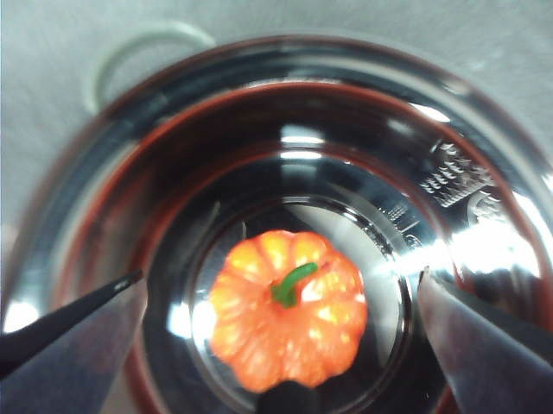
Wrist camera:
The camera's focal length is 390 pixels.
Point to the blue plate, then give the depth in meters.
not visible
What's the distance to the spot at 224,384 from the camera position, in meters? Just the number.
0.231
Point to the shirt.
not found
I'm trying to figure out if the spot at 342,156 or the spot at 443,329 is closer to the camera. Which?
spot at 443,329
